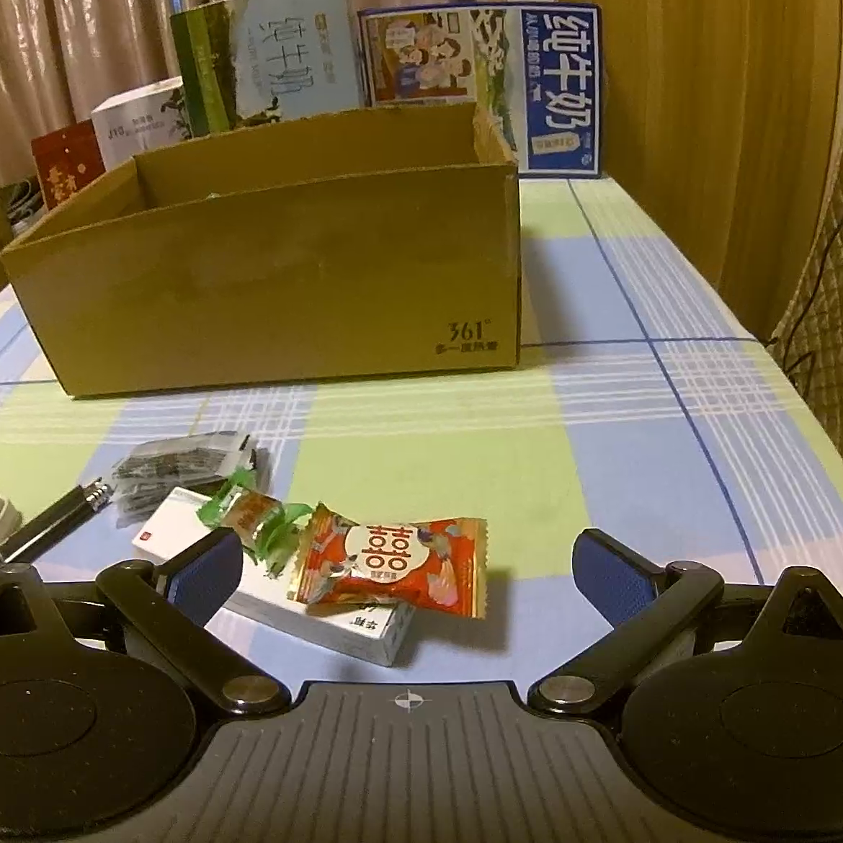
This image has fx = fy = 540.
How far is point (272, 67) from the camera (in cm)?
50.7
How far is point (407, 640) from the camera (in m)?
0.20
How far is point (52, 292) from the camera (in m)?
0.30
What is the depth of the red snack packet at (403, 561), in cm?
19.7
